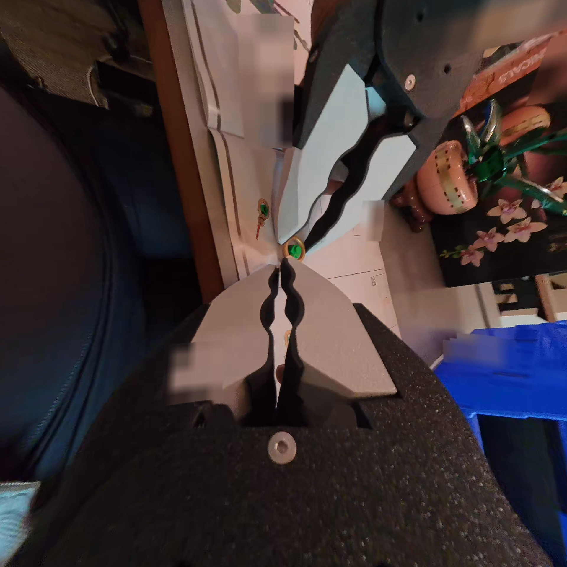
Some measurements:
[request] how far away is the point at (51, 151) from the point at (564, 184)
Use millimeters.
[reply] ~472 millimeters
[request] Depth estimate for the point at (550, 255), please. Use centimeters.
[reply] ~28.6 centimeters
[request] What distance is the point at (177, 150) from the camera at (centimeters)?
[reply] ~14.5 centimeters
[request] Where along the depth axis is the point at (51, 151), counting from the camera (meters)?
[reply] ~0.132 meters
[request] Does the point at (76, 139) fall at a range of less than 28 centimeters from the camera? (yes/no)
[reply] yes
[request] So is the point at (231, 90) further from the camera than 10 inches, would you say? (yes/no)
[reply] no
